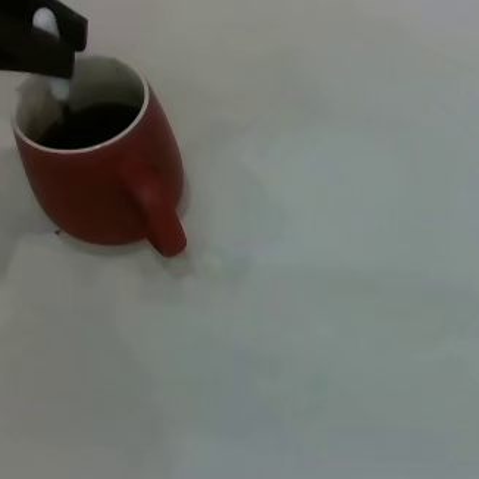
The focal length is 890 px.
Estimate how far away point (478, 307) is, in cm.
56.2
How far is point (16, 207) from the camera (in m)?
0.611
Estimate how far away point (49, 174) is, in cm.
53.4
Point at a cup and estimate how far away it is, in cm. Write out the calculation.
Position in the image: (100, 179)
Endpoints: (32, 192), (175, 138)
Size in the image = sqrt((175 - 32)^2 + (192 - 138)^2) = 153 px
Real size ≈ 9.5 cm
Depth = focal length * real size / size in the image = 890 * 9.5 / 153 = 55.3 cm
